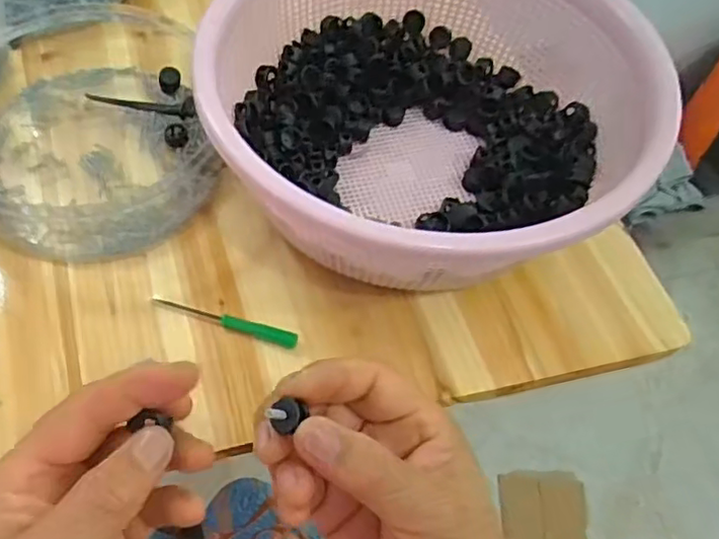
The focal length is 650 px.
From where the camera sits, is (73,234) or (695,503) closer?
(73,234)

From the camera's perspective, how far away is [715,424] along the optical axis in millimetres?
1370

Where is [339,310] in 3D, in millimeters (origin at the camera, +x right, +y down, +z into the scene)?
(-15, 29, 429)

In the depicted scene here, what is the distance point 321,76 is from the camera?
19.94 inches

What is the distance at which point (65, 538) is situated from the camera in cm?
19.4

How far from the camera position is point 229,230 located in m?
0.454

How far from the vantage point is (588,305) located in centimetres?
45.5

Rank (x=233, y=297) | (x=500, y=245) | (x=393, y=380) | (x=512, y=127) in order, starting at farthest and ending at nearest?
(x=512, y=127), (x=233, y=297), (x=500, y=245), (x=393, y=380)

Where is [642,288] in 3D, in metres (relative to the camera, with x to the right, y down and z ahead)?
(0.183, 0.016, 0.467)

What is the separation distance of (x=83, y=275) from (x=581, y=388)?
1139mm

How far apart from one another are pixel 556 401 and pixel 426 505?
1.170 meters

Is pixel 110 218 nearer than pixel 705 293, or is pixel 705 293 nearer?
pixel 110 218

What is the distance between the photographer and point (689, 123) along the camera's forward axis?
1.556 m

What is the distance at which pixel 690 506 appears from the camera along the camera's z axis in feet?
4.167

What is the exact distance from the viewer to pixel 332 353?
412 millimetres

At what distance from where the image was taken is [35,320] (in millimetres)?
395

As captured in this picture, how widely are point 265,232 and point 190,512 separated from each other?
261 mm

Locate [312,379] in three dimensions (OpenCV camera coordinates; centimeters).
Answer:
(-1.9, 4.2, 24.2)

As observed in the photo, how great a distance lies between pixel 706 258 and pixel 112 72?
1.425 m

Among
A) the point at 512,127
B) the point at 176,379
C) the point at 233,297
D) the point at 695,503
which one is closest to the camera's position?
the point at 176,379

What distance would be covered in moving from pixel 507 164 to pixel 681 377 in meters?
1.124

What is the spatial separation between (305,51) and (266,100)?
50mm
